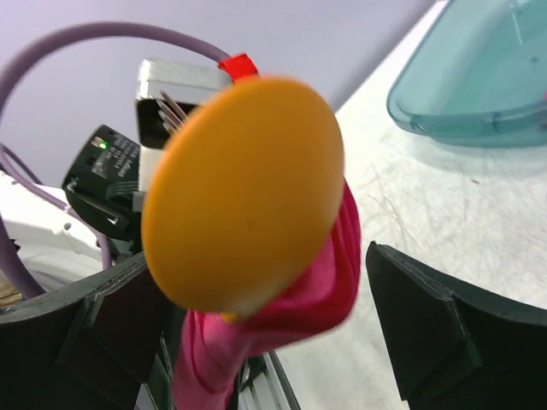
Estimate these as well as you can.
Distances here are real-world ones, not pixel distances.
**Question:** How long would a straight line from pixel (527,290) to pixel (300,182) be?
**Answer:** Approx. 14.1 inches

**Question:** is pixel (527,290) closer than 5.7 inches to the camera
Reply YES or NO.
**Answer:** NO

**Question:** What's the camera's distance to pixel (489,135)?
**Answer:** Approx. 14.1 inches

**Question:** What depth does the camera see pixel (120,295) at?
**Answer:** Approx. 3.7 inches

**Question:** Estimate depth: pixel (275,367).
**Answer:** Approx. 18.1 inches

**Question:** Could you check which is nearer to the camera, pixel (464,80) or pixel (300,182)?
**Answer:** Pixel (300,182)

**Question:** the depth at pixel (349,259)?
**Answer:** Approx. 3.2 inches

